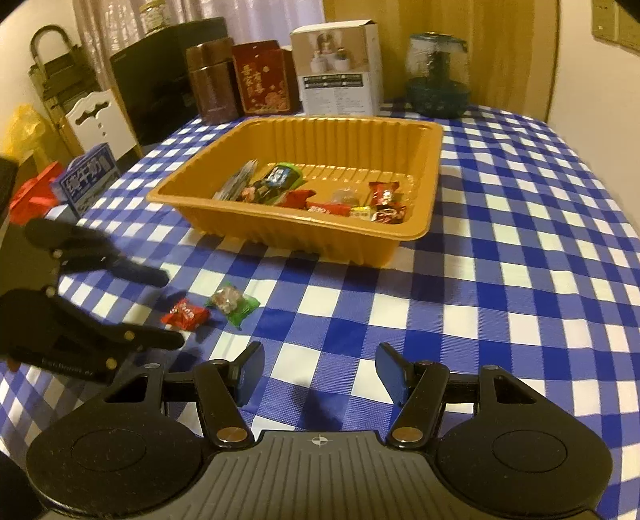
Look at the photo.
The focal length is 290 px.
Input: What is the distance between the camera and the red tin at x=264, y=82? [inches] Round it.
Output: approximately 20 inches
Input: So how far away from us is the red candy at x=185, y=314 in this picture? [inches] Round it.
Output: approximately 9 inches
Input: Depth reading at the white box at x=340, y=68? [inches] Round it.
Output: approximately 17 inches
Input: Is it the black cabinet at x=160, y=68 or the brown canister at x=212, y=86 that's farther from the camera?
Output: the black cabinet
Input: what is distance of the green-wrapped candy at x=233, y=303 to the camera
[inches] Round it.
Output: approximately 9 inches
